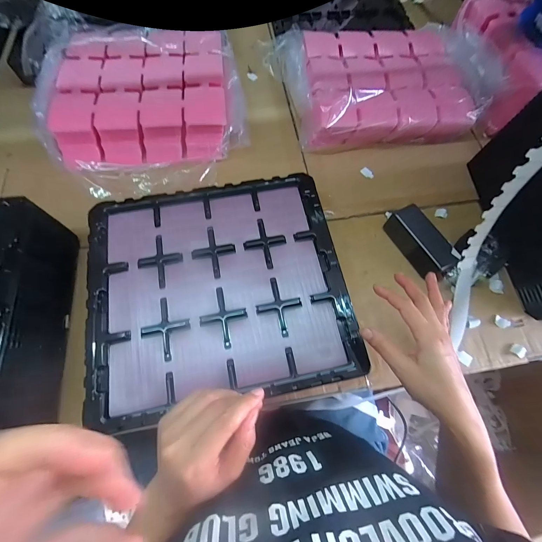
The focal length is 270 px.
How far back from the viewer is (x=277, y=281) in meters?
0.417

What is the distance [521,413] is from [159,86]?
4.690 feet

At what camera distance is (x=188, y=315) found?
1.294ft

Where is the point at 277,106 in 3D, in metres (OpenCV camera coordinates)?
(0.016, -0.376, 0.626)

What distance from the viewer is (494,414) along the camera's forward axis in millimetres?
1018

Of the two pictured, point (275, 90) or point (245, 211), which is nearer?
point (245, 211)

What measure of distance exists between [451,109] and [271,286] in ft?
1.646

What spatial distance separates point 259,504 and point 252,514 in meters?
0.011

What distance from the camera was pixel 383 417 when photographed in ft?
2.043

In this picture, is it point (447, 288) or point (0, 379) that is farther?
point (447, 288)

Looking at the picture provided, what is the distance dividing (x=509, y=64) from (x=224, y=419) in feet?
2.531

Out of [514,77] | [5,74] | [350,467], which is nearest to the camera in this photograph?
[350,467]

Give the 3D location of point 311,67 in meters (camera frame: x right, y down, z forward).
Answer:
(0.085, -0.427, 0.577)

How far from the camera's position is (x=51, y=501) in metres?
0.126

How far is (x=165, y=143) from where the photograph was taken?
54.0cm

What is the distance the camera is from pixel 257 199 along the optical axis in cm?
46.2

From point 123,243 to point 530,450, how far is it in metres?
1.384

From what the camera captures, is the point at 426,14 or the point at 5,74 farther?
the point at 426,14

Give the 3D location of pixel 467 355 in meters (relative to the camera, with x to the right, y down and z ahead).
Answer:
(0.320, 0.138, 0.447)

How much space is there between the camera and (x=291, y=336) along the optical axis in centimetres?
39.0

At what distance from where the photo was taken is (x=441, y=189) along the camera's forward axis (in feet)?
2.031

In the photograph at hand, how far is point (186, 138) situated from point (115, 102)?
137 mm

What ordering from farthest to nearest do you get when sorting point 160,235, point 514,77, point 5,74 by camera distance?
point 5,74
point 514,77
point 160,235
